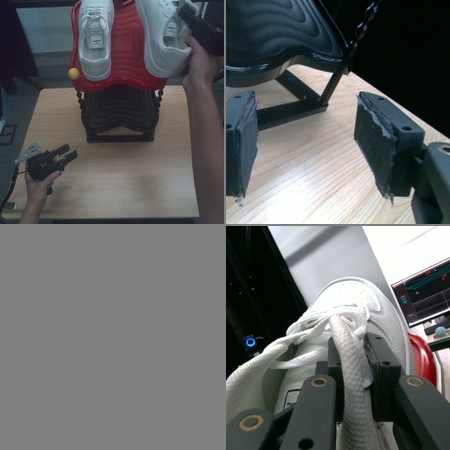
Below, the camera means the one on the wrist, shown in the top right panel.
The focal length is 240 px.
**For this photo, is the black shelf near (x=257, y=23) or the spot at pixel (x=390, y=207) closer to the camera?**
the black shelf near (x=257, y=23)

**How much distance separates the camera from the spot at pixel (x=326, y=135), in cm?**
37.3 centimeters

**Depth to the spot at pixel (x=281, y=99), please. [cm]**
39.2 centimeters

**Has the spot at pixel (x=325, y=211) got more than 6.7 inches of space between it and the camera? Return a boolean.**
true

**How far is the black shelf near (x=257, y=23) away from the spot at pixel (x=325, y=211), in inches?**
8.8 inches

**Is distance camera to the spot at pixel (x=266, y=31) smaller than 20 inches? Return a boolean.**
true

